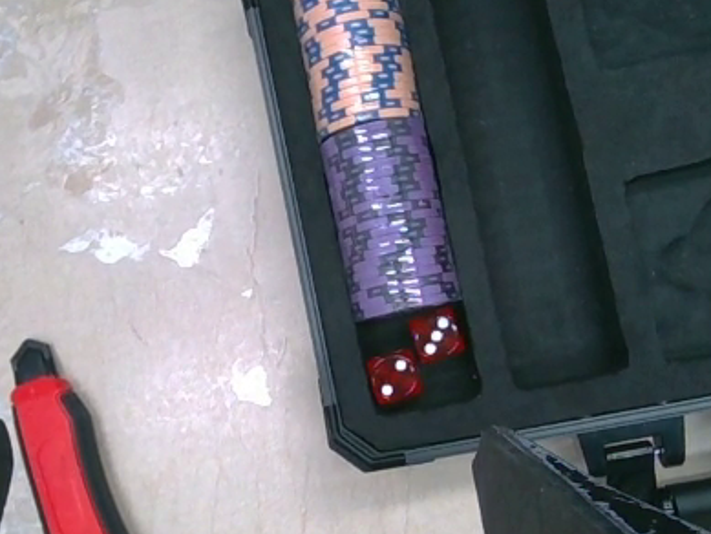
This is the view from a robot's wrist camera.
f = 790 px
the chip stacks near column 375, row 141 depth (from camera) = 0.285 m
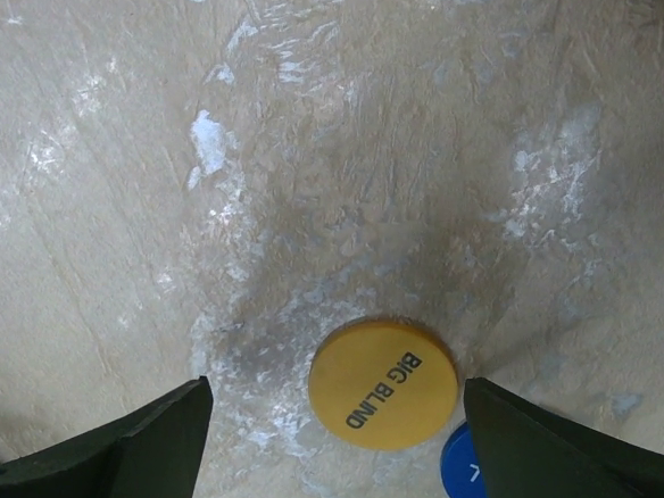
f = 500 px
the yellow disc near column 383, row 383 depth (from camera) = 0.155 m
